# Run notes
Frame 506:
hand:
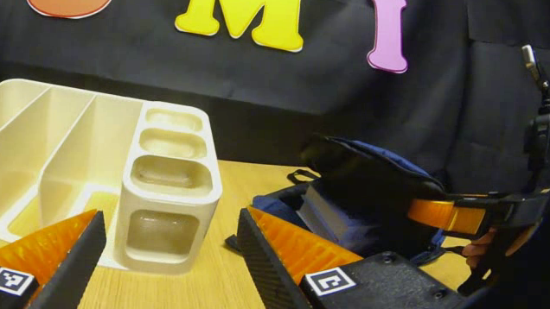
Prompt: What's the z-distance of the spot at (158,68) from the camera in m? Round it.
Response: ~0.55m

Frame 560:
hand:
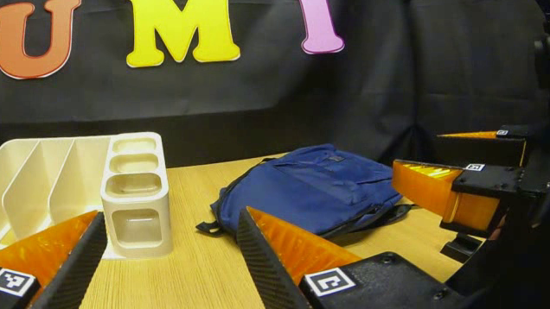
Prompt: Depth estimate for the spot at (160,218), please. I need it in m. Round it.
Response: ~0.37m

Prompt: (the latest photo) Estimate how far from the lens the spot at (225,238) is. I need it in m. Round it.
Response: ~0.47m

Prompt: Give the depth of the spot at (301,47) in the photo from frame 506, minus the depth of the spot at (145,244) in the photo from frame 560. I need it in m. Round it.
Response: 0.30m

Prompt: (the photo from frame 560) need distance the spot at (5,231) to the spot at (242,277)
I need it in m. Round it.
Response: ~0.43m

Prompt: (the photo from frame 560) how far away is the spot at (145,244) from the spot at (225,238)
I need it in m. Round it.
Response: ~0.14m

